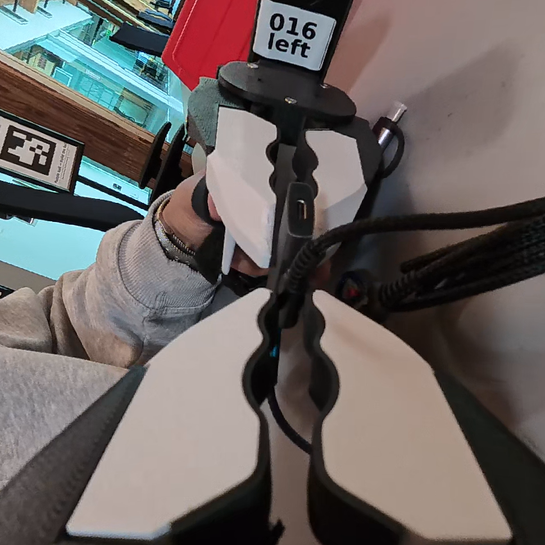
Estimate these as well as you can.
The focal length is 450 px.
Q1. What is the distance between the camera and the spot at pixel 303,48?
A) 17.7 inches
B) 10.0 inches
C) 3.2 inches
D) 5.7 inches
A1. B

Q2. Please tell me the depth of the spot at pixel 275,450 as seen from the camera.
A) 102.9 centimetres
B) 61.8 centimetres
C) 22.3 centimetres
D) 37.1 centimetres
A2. C

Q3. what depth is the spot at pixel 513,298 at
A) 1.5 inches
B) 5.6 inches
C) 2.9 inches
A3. B

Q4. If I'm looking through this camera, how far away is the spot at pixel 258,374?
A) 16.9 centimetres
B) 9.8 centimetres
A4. B

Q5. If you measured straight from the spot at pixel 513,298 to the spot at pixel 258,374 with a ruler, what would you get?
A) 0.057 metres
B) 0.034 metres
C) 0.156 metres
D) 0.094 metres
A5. D

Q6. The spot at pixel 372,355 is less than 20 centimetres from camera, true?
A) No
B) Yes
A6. B

